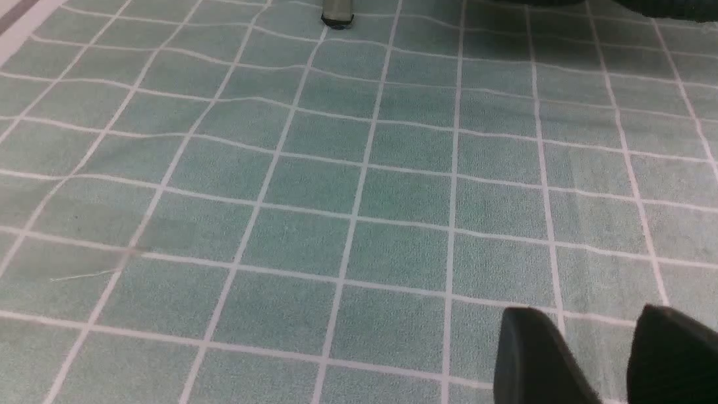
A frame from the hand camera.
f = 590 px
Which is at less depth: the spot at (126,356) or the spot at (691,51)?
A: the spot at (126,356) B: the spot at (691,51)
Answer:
A
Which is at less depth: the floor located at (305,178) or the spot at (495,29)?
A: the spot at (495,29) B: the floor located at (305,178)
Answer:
B
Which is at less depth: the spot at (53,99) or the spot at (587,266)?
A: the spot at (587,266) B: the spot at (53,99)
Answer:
A
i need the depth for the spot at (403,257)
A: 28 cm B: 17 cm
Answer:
A
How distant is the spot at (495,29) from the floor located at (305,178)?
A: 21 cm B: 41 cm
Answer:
A
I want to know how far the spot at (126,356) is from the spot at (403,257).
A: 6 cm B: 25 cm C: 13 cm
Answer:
C
